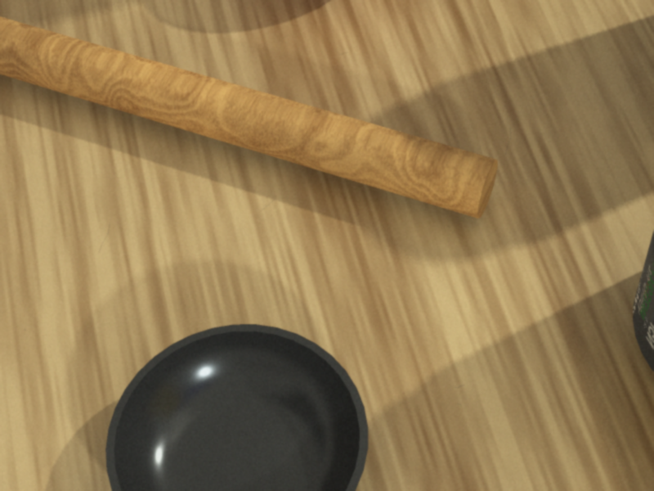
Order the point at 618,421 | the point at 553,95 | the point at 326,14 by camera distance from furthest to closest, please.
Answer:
the point at 326,14 → the point at 553,95 → the point at 618,421

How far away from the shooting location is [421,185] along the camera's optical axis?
49.5 cm

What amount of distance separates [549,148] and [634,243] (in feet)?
0.186

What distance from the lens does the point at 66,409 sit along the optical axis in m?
0.471

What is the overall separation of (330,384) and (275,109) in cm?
12.4

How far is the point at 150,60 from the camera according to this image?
53.4cm

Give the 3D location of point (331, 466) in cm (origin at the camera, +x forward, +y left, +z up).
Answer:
(44.2, -0.2, -7.8)

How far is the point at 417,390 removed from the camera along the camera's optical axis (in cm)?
46.6

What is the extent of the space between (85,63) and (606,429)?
263 mm

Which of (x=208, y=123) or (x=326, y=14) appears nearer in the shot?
(x=208, y=123)

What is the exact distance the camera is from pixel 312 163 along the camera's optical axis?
1.676 feet

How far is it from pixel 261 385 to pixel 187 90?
0.441 feet

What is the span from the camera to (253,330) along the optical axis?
0.458 m

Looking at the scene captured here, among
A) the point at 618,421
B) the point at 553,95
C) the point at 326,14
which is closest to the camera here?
the point at 618,421

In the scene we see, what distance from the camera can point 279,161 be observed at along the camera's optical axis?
1.736ft

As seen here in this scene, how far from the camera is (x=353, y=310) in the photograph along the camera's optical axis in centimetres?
48.7

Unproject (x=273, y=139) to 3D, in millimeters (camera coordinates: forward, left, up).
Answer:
(511, 22, 43)

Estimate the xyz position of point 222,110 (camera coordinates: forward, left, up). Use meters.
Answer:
(0.516, 0.043, 0.056)

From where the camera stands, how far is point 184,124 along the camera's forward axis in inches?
20.73

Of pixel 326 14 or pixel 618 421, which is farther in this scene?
pixel 326 14

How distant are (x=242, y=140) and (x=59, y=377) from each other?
0.123 m

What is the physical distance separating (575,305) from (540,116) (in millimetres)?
94
